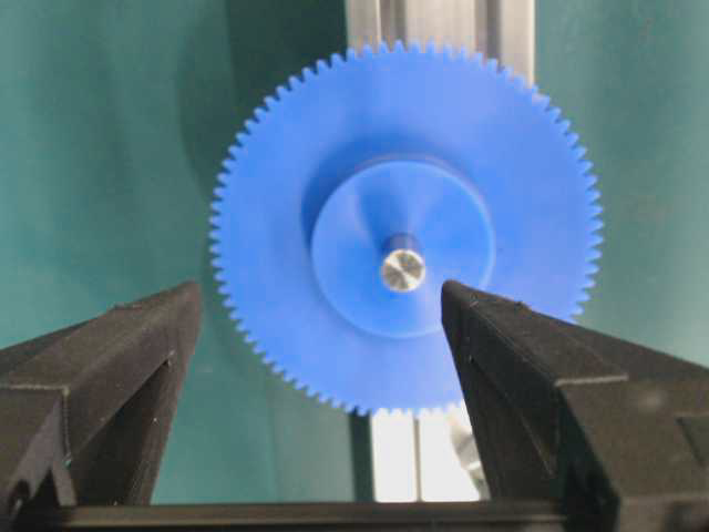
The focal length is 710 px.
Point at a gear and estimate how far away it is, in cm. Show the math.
Pixel: (397, 172)
Edge pixels: (246, 333), (553, 108)
Apparent size = sqrt((553 - 246)**2 + (333 - 108)**2) = 381 px
Actual size ~ 12.3 cm
Depth = focal length * actual size / apparent size = 710 * 12.3 / 381 = 22.9 cm
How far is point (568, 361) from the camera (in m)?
0.105
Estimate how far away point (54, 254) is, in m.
0.299
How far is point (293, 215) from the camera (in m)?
0.225
